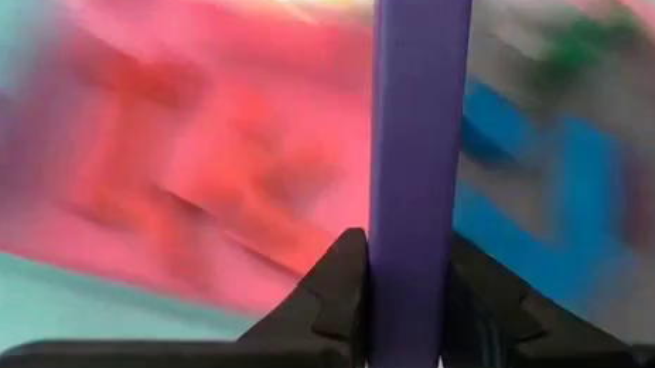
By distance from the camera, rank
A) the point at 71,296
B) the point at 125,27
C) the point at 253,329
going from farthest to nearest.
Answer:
1. the point at 125,27
2. the point at 71,296
3. the point at 253,329

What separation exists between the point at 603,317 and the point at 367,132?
19.7cm

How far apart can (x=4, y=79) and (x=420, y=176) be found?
36.9cm

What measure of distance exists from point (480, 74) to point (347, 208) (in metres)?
0.153

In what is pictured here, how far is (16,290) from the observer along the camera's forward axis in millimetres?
291

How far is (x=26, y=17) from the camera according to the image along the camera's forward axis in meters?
0.358

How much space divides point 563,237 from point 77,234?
314 mm

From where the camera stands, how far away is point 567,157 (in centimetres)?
30.7

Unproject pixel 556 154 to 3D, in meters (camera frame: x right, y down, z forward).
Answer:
(0.165, -0.021, 0.323)

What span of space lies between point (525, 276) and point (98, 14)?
13.39 inches

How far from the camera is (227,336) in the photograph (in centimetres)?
28.2

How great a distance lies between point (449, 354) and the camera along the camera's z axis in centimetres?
8.3

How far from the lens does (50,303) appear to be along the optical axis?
28.8 centimetres

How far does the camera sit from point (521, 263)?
278 millimetres

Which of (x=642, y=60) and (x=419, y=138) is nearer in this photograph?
(x=419, y=138)

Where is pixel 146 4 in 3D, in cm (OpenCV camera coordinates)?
(-12.8, -12.6, 32.2)

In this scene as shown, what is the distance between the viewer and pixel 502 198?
0.315m

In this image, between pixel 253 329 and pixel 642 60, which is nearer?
pixel 253 329

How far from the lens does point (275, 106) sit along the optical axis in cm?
33.7

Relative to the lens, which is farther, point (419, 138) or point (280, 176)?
point (280, 176)

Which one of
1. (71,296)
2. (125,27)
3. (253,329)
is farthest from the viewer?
(125,27)

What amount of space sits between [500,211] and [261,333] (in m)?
0.257

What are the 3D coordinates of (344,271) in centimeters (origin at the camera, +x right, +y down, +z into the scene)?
(0.3, 1.5, 8.1)
